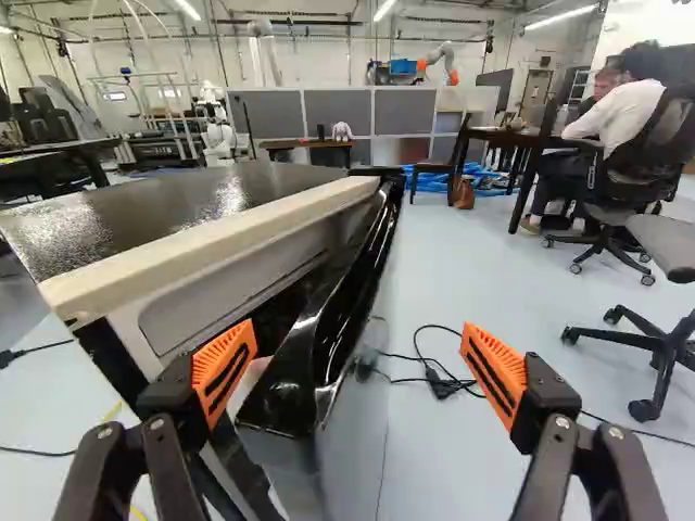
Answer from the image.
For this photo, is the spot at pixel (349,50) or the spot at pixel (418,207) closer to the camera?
spot at pixel (418,207)
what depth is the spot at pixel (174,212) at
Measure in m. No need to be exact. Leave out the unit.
0.3
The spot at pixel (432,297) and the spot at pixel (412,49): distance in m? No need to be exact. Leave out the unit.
8.0
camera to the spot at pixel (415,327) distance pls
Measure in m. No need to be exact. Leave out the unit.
1.3
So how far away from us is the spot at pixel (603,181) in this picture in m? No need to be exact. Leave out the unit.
1.5
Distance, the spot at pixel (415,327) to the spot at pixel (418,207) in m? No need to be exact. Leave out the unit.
2.0
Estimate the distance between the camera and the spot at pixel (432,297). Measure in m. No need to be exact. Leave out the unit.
1.5
